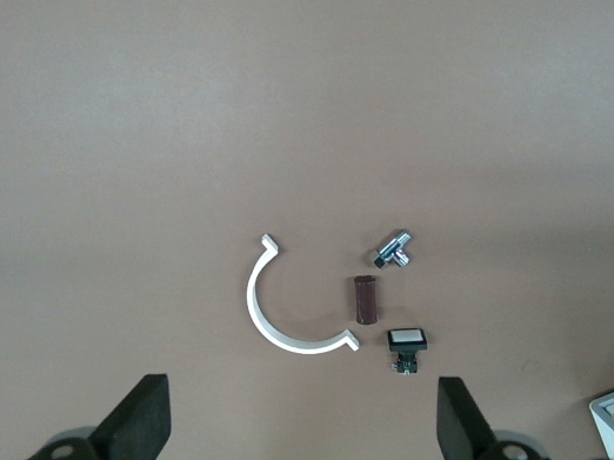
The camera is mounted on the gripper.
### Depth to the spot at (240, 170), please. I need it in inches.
23.7

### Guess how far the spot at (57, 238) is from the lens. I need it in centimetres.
64.1

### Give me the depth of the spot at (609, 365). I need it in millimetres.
628

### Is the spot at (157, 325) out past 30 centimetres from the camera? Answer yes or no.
yes

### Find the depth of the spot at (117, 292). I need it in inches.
25.7

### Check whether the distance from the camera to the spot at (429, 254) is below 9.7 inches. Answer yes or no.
no

